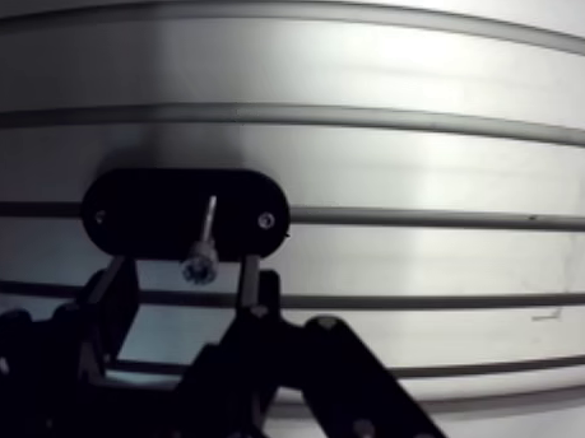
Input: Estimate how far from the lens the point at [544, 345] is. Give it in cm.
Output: Roughly 27.8 centimeters.
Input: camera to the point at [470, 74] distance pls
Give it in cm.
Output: The camera is 21.9 centimeters from the point at [470, 74].
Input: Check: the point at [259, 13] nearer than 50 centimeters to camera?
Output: yep
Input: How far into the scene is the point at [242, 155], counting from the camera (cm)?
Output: 23.2 centimeters or so.
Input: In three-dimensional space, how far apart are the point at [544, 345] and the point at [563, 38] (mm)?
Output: I get 188 millimeters.
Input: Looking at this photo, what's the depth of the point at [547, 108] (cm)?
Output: Its depth is about 22.5 centimeters.
